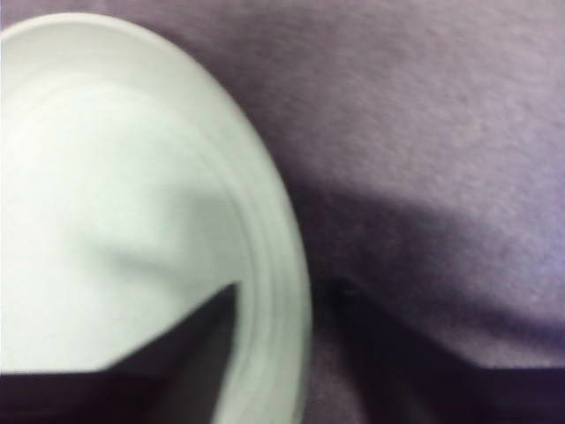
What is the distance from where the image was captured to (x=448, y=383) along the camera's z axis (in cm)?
6.3

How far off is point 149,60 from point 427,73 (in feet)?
0.306

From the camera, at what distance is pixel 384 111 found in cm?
12.7

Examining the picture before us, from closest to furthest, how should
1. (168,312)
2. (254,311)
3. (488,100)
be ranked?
(488,100) < (254,311) < (168,312)

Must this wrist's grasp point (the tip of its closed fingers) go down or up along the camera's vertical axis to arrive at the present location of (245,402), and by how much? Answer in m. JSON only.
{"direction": "down", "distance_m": 0.039}

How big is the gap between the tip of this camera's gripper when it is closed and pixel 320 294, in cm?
1.2

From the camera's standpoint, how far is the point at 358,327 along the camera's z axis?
10.6cm

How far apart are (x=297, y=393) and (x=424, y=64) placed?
108 mm

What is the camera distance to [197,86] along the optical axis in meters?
0.136

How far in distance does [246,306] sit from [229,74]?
0.084 meters

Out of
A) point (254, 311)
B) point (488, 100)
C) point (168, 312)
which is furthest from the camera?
point (168, 312)

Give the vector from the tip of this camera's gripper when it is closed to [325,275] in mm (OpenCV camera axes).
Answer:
(12, -5, 4)

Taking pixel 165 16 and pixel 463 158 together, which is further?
pixel 165 16

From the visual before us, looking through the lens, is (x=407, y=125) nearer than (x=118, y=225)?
Yes

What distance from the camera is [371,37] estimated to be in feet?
0.415

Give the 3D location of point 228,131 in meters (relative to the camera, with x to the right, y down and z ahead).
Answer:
(-0.020, -0.027, 0.132)

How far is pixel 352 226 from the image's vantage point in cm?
13.2

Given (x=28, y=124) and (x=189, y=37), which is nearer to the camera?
(x=189, y=37)

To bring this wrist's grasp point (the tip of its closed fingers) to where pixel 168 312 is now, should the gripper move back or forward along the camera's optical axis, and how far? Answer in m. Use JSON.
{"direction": "forward", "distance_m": 0.027}

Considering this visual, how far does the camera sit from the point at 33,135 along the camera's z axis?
17.3cm

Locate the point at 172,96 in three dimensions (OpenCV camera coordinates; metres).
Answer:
(-0.041, -0.041, 0.143)

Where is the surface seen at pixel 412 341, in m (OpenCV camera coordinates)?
(0.028, 0.029, 0.090)

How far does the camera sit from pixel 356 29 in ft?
0.420

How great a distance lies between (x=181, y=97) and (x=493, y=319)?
124 millimetres

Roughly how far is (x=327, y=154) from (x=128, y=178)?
0.080 m

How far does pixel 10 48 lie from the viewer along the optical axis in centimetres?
15.7

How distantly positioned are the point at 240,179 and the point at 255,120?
0.024 meters
